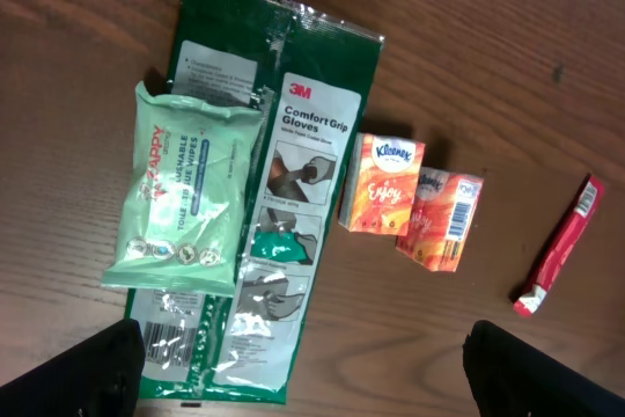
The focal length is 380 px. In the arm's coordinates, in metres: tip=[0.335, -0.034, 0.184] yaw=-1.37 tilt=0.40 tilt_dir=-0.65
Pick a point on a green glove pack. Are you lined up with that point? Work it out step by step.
Green glove pack: at (273, 58)
Going straight down, the gripper lands at: (225, 213)
Gap right in the picture ~ 0.036 m
Gap up in the picture ~ 0.102 m
Picture right, in the arm's axes = (cos(yaw), sin(yaw)) = (cos(-1.37), sin(-1.37)) = (0.199, -0.980)
Picture up, in the arm's axes = (-sin(yaw), cos(yaw)) = (0.980, 0.199)
Move = gap right * picture right + gap up * picture up = 0.036 * (0.199, -0.980) + 0.102 * (0.980, 0.199) = (0.107, -0.015) m
New position = tip + move = (0.335, -0.034) + (0.107, -0.015) = (0.442, -0.049) m
Distance to move = sqrt(0.107**2 + (-0.015)**2) = 0.108 m
Lined up (within 0.02 m)? 0.108 >= 0.02, so no
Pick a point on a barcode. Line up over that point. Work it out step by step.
Barcode: at (168, 339)
Going straight down, the gripper lands at: (225, 213)
Gap right in the picture ~ -0.042 m
Gap up in the picture ~ -0.097 m
Picture right, in the arm's axes = (cos(yaw), sin(yaw)) = (cos(-1.37), sin(-1.37)) = (0.199, -0.980)
Picture up, in the arm's axes = (-sin(yaw), cos(yaw)) = (0.980, 0.199)
Move = gap right * picture right + gap up * picture up = -0.042 * (0.199, -0.980) + (-0.097) * (0.980, 0.199) = (-0.103, 0.022) m
New position = tip + move = (0.335, -0.034) + (-0.103, 0.022) = (0.232, -0.012) m
Distance to move = sqrt((-0.103)**2 + 0.022**2) = 0.105 m
Lined up before moving (within 0.02 m)? 0.105 >= 0.02, so no
